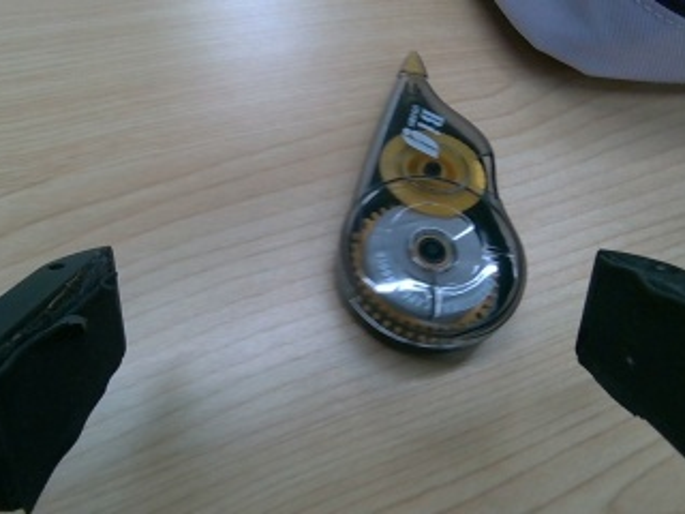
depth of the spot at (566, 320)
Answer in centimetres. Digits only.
13.3
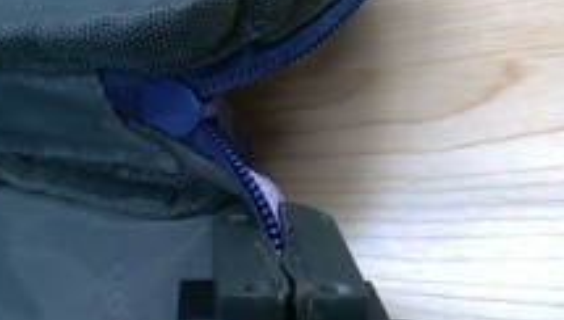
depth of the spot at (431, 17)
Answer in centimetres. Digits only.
15.4
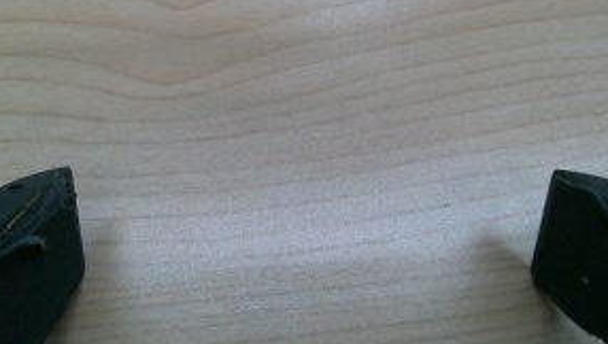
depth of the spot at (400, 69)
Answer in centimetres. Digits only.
12.4
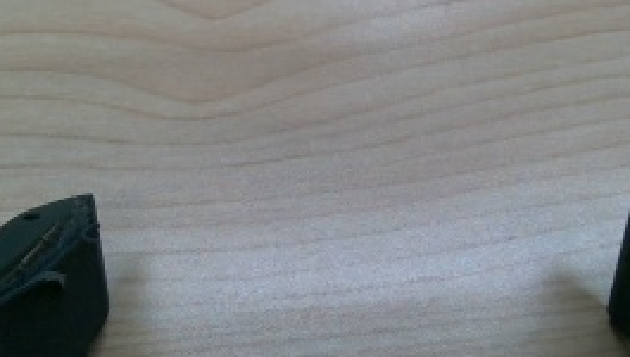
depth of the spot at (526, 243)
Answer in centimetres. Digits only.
10.7
